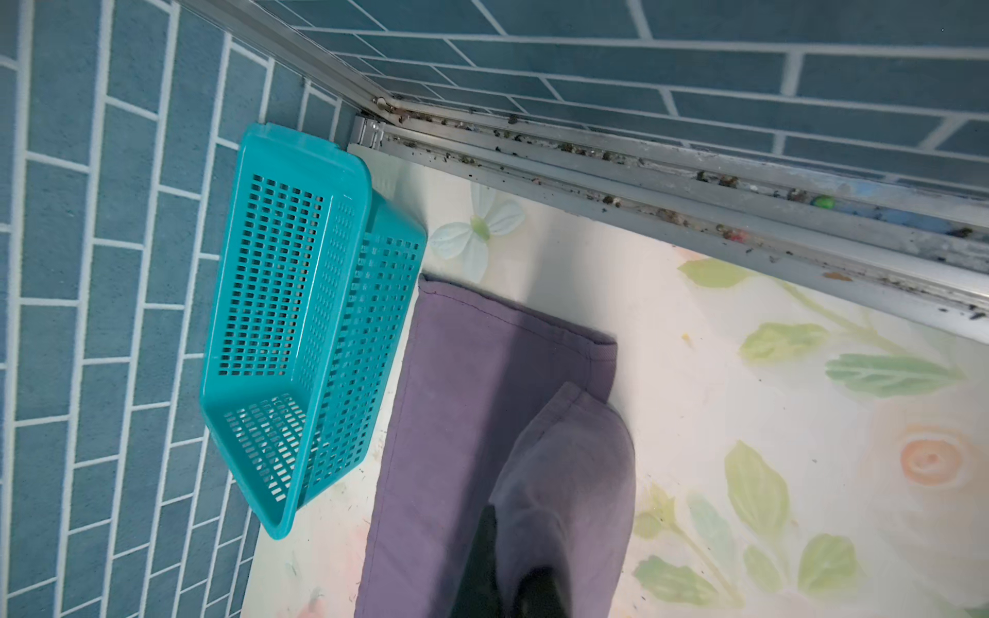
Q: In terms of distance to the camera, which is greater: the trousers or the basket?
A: the basket
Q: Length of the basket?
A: 35.2cm
